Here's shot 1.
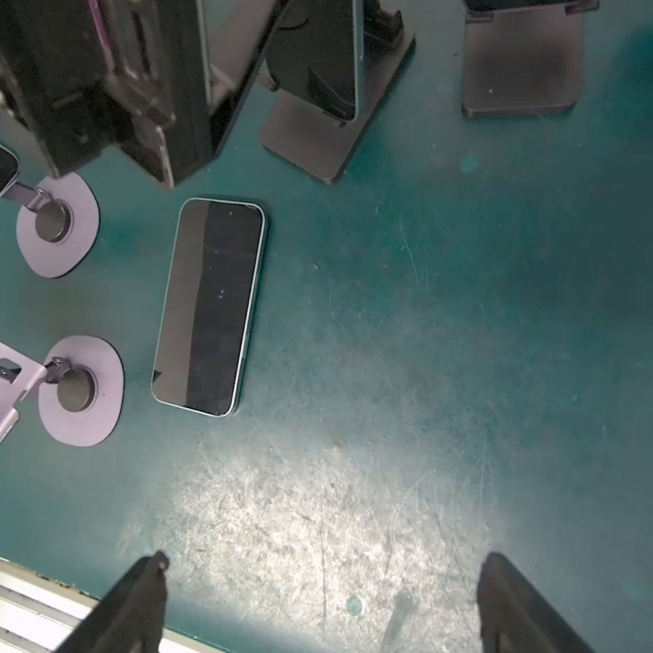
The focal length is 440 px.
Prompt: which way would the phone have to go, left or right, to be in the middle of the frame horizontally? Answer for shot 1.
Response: right

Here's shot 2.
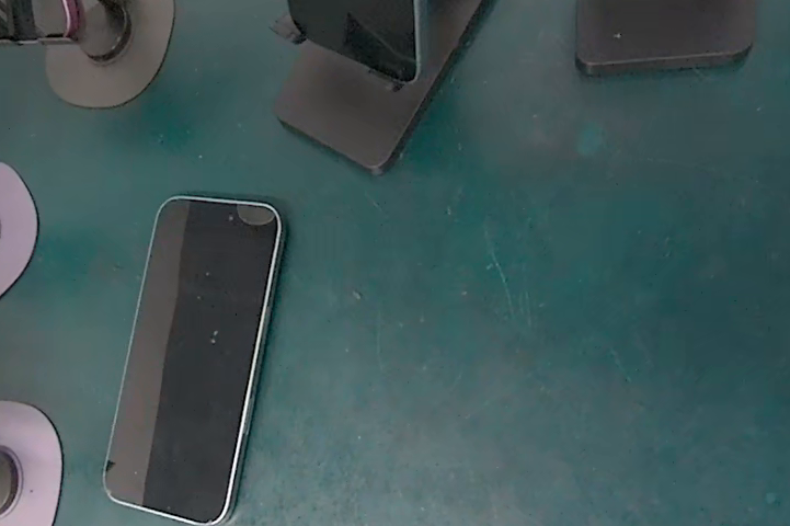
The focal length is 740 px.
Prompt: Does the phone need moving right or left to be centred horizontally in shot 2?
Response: right

